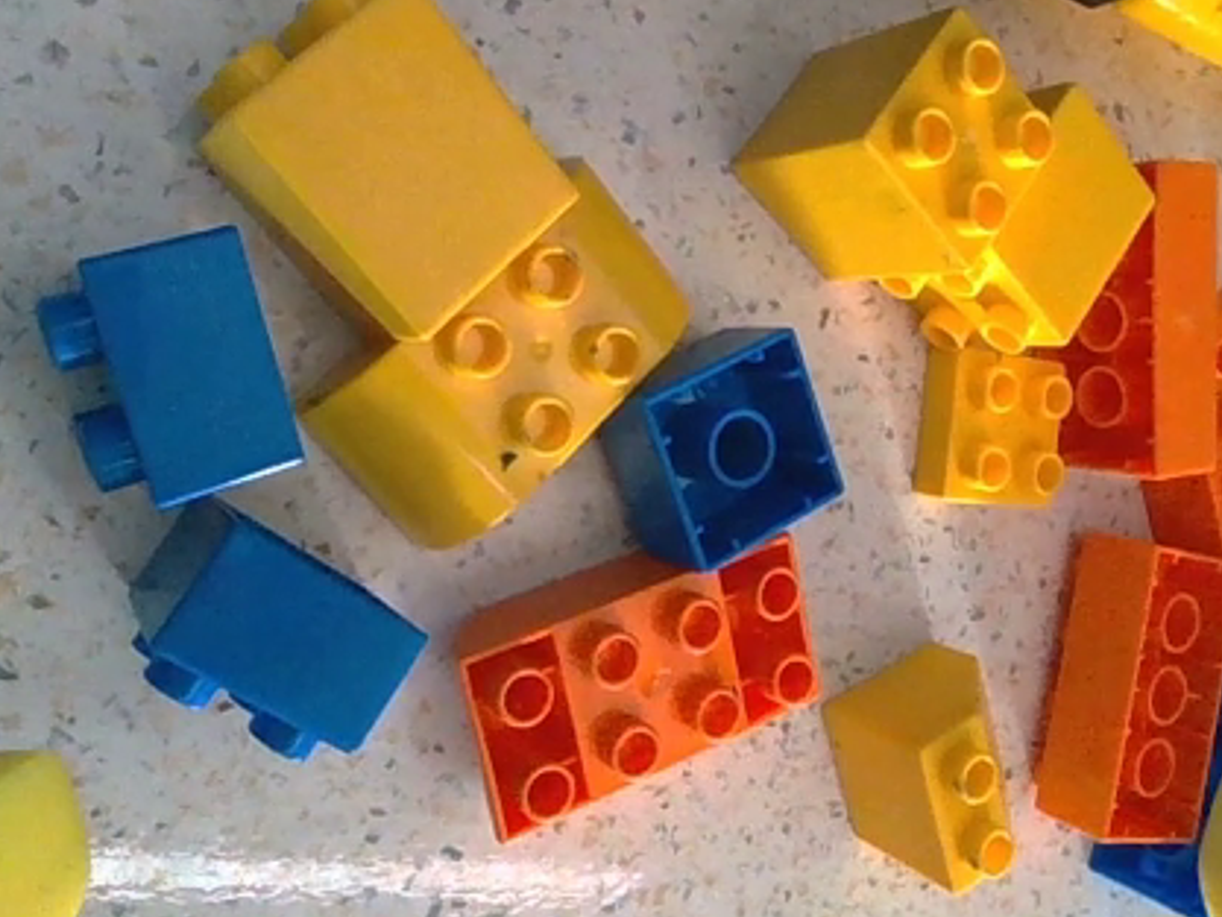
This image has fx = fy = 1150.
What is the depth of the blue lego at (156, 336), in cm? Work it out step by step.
Actual size ~ 3.1 cm
Edge pixels: (129, 249), (204, 492)
Size in pixels = sqrt((204 - 129)**2 + (492 - 249)**2) = 254 px
Distance = focal length * actual size / size in pixels = 1150 * 3.1 / 254 = 14.0 cm
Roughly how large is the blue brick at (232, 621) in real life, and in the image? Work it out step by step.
Actual size ~ 3.9 cm
Edge pixels: (145, 568), (380, 712)
Size in pixels = sqrt((380 - 145)**2 + (712 - 568)**2) = 276 px
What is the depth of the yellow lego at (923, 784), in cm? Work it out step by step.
Actual size ~ 4.2 cm
Edge pixels: (895, 666), (948, 888)
Size in pixels = sqrt((948 - 895)**2 + (888 - 666)**2) = 228 px
Distance = focal length * actual size / size in pixels = 1150 * 4.2 / 228 = 21.2 cm
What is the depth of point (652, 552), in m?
0.200
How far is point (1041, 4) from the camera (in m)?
0.249
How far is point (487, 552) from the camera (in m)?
0.193
